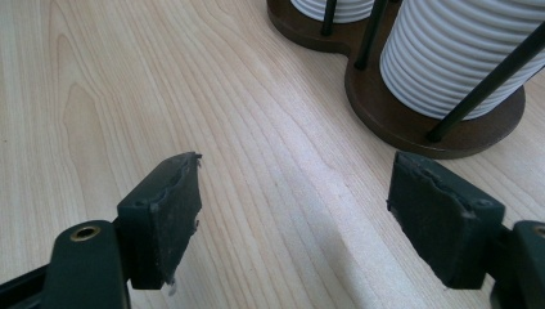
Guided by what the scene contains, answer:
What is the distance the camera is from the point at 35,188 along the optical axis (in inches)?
6.62

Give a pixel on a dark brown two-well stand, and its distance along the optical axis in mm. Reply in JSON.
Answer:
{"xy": [386, 112], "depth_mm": 168}

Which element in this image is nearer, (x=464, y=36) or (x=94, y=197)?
(x=464, y=36)

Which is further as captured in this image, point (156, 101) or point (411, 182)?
point (156, 101)

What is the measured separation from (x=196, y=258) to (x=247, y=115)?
0.092 m

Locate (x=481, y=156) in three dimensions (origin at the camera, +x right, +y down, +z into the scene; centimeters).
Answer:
(12.5, 0.1, 16.5)

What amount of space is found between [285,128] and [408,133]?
0.237 ft

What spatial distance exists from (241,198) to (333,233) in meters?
0.054

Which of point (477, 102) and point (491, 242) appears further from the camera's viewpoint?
point (477, 102)

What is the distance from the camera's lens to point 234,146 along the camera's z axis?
175 mm

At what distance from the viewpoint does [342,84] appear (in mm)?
193

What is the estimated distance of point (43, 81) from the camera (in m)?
0.206

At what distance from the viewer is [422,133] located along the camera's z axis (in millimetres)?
161

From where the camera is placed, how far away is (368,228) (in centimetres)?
15.0

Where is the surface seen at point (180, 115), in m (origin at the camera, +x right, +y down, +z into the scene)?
(-0.061, -0.026, 0.187)

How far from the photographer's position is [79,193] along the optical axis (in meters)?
0.165

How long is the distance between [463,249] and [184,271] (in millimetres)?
125

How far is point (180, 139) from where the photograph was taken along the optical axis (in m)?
0.179
